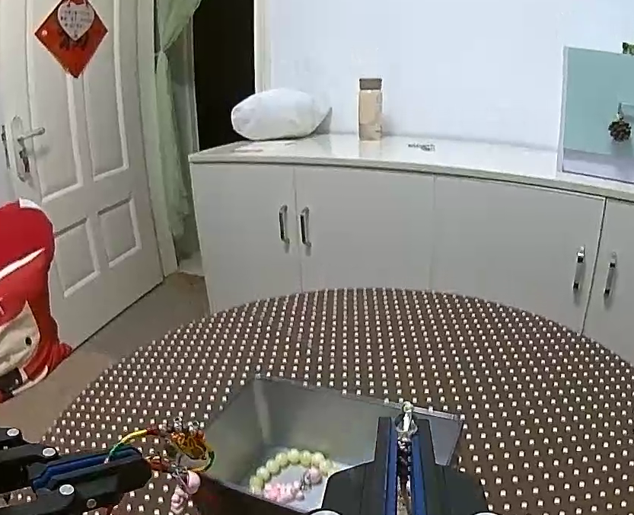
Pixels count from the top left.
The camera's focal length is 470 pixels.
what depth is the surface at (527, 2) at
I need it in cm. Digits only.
112.4
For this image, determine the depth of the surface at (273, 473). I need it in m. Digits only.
0.302
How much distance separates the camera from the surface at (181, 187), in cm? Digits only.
241.1
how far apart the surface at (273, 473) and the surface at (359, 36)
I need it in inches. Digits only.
57.3
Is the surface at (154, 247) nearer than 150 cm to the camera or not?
no
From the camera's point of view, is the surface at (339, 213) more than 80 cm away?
yes
